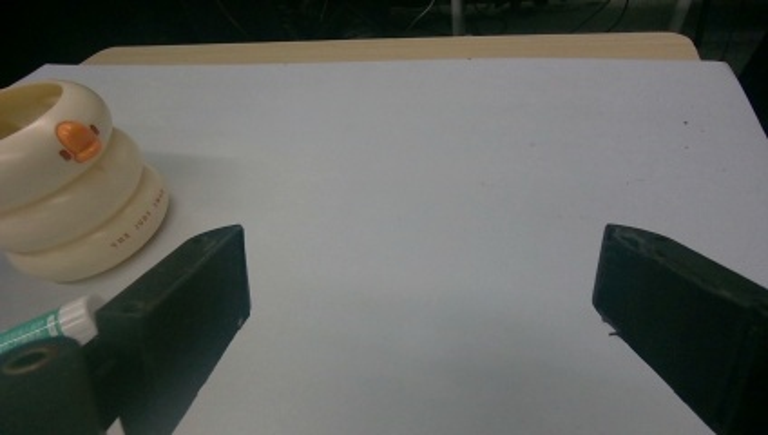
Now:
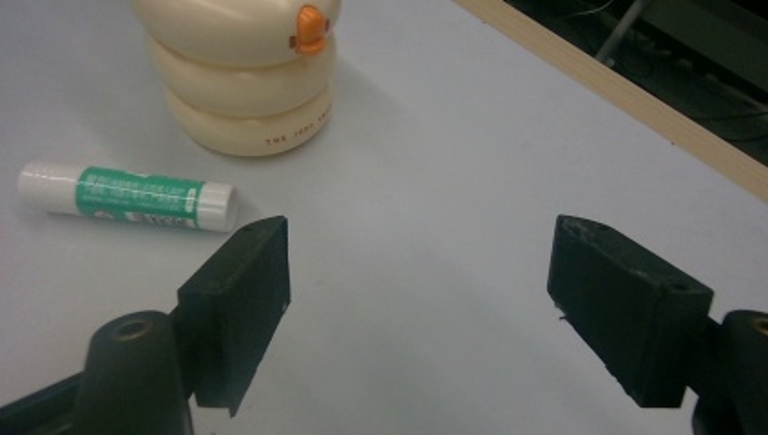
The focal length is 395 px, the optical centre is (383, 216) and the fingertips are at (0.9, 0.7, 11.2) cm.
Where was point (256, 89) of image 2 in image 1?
[74, 207]
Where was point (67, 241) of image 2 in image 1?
out of view
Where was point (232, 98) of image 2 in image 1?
[54, 226]
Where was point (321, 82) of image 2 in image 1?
[134, 174]
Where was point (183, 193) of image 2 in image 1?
[43, 323]
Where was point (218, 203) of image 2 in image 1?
[77, 314]
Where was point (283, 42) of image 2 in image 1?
[58, 158]
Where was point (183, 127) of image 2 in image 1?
[39, 276]
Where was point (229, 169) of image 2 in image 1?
[90, 287]
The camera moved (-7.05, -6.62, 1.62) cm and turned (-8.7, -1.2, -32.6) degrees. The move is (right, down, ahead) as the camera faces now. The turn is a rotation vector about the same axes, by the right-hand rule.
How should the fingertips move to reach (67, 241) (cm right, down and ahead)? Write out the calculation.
Match in image 1: out of view, so can't triangulate
Estimated depth ≈ 19.7 cm
Right of the camera = (x − centre x) × depth ÷ focal length = (67 − 383) × 19.7 ÷ 395 = -15.8 cm
Down from the camera = (y − centre y) × depth ÷ focal length = (241 − 216) × 19.7 ÷ 395 = 1.2 cm
Offset = (right, down, depth) − fingertips = (-15.8, 1.2, 19.7) − (0.9, 0.7, 11.2) = (-16.7, 0.5, 8.5) cm
If I closed now, would that point be between the fingertips? no
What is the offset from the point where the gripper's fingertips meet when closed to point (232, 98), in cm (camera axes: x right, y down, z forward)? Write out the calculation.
Match in image 1: (54, 226)
Lens distortion: small
Corrected for the turn = (54, 226) rotated by (8.7, 1.2, 32.6) degrees = (118, -13)
Shift in x = 118 − 232 = -114 px
Pixels from centre = 118 − 383 = -265 px
Depth = (focal length × move right − pixels from centre × move ahead) ÷ shift = (395 × (-7.05) − (-265) × 1.62) ÷ (-114) = (-2784.75 − (-429.3)) ÷ (-114) = -2355.45 ÷ (-114) = 20.7 cm
Right of the camera = (x − centre x) × depth ÷ focal length = (232 − 383) × 20.7 ÷ 395 = -7.9 cm
Down from the camera = (y − centre y) × depth ÷ focal length = (98 − 216) × 20.7 ÷ 395 = -6.2 cm
Offset = (right, down, depth) − fingertips = (-7.9, -6.2, 20.7) − (0.9, 0.7, 11.2) = (-8.8, -6.9, 9.5) cm
If I closed now, would that point be between the fingertips? no
